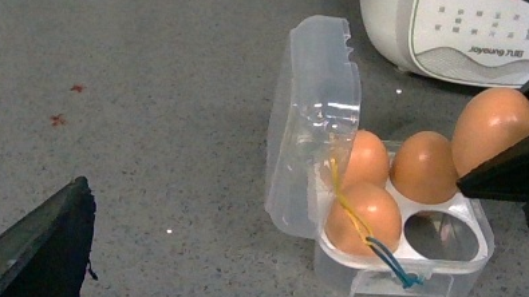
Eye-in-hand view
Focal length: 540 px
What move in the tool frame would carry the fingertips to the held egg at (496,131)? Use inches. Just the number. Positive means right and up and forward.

4.2, -3.2, 5.5

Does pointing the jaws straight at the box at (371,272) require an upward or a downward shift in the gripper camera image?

down

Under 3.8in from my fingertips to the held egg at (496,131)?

Nope

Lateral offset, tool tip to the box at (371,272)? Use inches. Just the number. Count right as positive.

2.0

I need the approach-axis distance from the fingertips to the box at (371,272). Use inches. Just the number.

4.8

